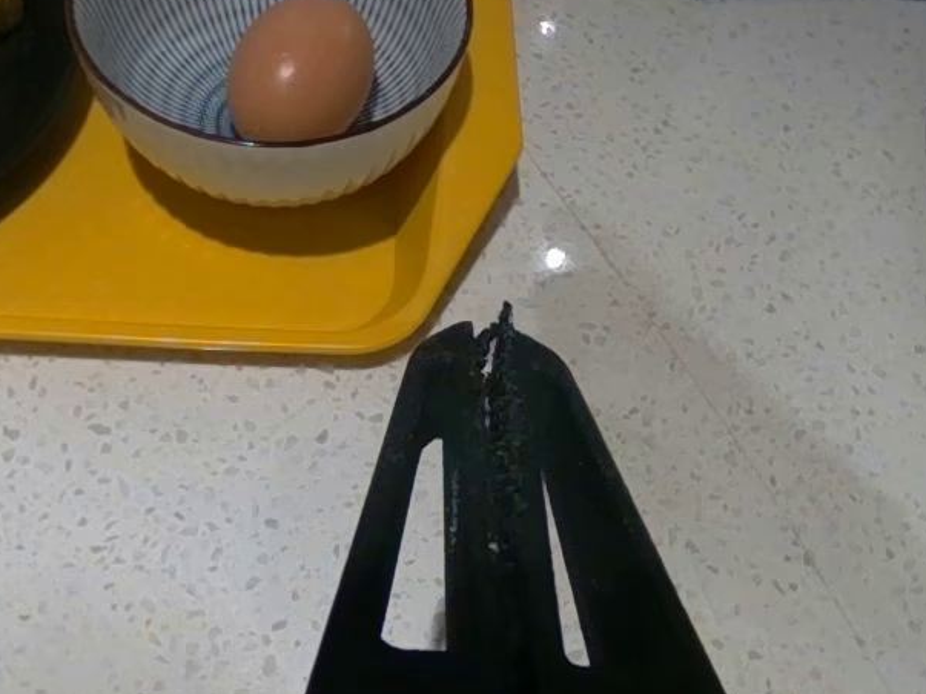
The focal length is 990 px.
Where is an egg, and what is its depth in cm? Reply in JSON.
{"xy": [303, 56], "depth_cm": 28.9}
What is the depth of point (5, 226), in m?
0.31
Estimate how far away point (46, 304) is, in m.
0.30
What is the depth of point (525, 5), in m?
0.38
